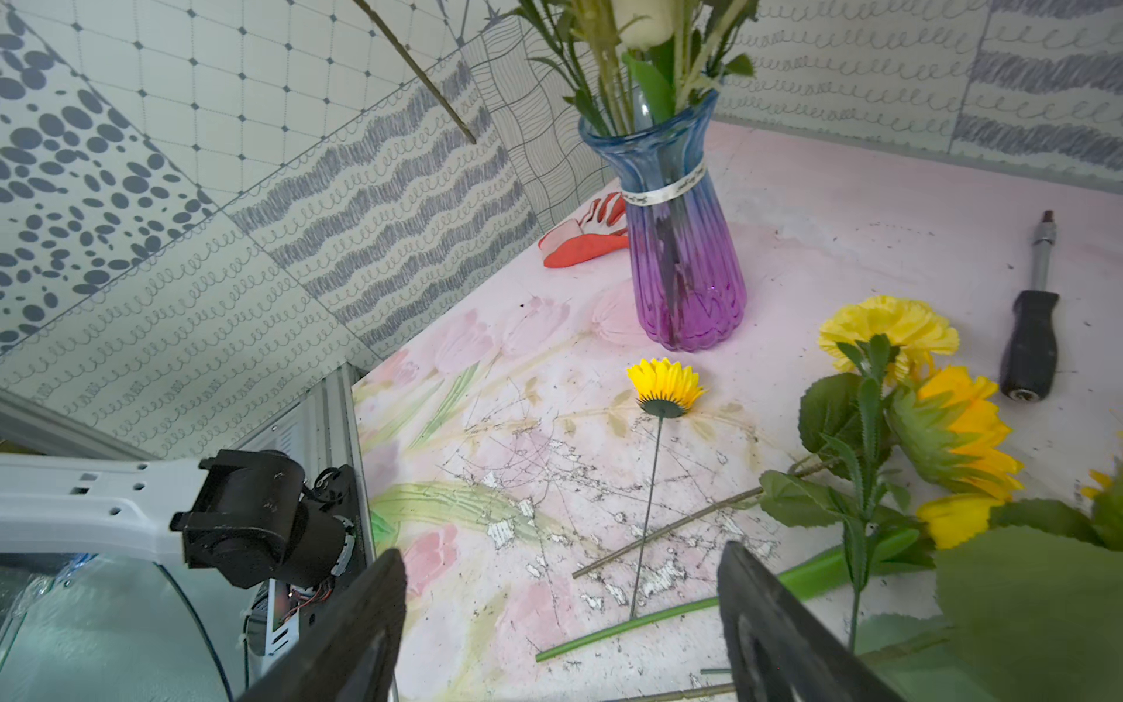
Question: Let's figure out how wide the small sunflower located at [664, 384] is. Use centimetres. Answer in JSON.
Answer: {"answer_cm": 5.5}

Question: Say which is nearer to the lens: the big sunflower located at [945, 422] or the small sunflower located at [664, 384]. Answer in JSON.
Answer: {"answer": "big sunflower"}

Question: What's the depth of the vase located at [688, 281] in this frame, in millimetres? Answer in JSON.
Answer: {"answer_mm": 332}

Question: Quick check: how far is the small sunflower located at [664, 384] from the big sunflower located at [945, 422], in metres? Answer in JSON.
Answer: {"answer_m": 0.173}

